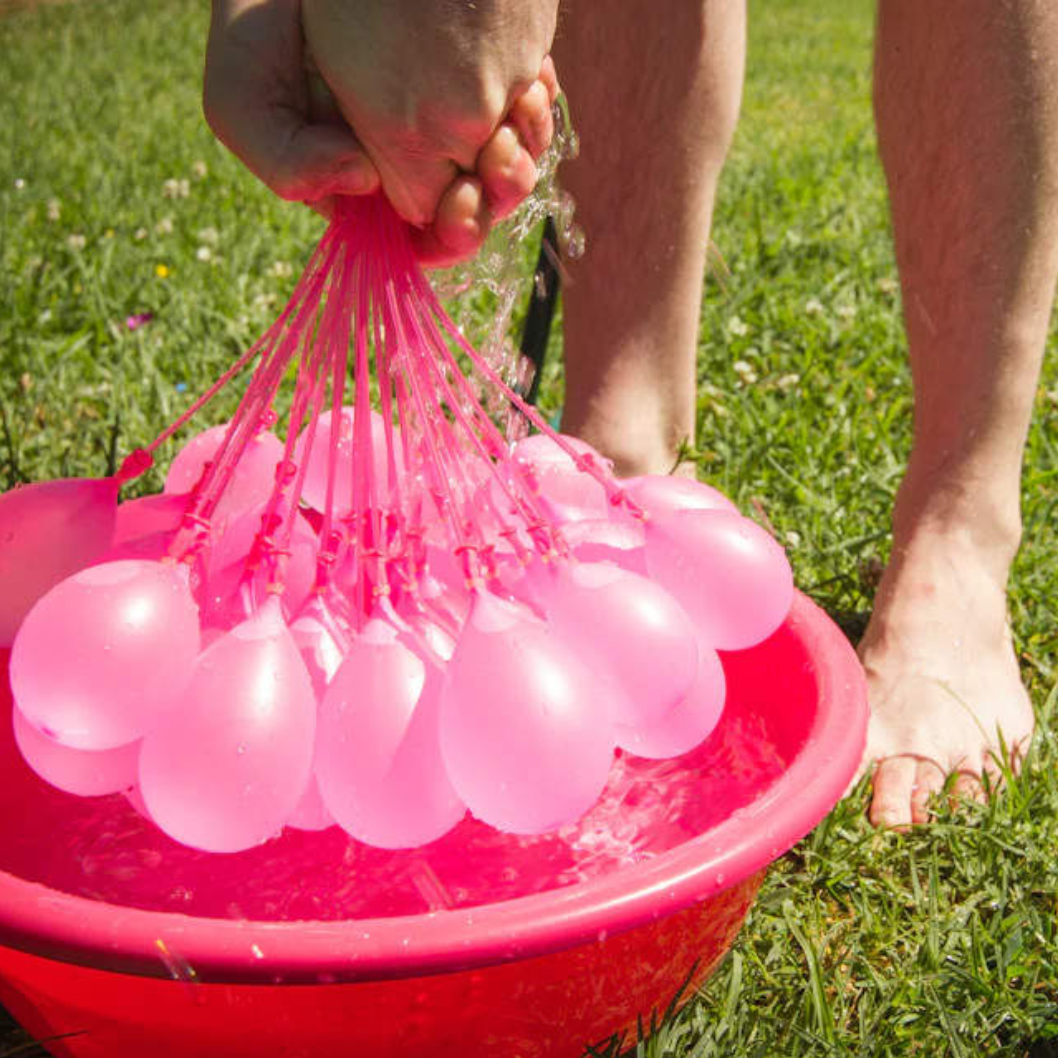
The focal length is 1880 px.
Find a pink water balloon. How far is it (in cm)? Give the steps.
Location: (234, 742)
Endpoints: (196, 848), (280, 610)
Size in pixels = √((280 - 196)² + (848 - 610)²) = 252 px
True size ≈ 9.3 cm
Distance = focal length × true size / size in pixels = 1880 × 9.3 / 252 = 69.4 cm
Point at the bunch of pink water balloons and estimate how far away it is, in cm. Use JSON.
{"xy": [363, 593], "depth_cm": 78.0}
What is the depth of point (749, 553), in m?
0.816
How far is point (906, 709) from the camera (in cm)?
99.7
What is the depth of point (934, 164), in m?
1.015
